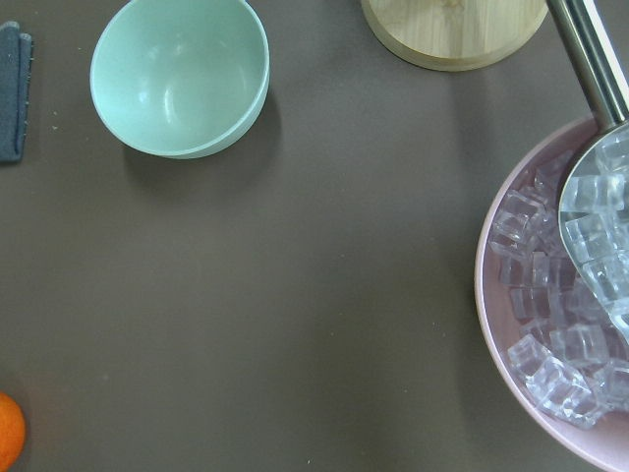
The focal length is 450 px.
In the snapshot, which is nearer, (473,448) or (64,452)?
(473,448)

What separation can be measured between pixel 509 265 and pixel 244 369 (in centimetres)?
20.8

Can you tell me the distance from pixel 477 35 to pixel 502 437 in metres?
0.298

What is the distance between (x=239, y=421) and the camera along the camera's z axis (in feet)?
1.131

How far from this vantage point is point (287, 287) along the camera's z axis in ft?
1.162

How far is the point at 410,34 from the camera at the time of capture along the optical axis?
35.9 cm

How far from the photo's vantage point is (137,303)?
0.369 meters

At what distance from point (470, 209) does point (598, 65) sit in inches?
5.44

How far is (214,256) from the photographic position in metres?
0.365

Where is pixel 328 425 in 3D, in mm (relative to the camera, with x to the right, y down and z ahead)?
(10, 141, 336)

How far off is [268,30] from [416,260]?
22.9 centimetres

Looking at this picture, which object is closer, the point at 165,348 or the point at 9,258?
the point at 165,348

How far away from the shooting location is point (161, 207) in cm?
37.7

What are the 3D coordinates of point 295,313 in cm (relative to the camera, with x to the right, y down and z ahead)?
(-1.6, 6.1, 35.1)

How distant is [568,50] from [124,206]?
33.4 cm

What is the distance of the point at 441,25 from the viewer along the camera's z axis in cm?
35.7

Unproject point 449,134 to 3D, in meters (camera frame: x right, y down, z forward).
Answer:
(0.104, -0.078, 0.354)

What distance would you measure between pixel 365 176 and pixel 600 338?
7.50 inches

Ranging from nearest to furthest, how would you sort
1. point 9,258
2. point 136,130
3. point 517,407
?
point 517,407, point 136,130, point 9,258

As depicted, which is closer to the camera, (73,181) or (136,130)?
(136,130)

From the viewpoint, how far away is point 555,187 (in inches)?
10.78

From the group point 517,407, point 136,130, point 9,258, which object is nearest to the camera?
point 517,407

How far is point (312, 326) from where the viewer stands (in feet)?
1.140
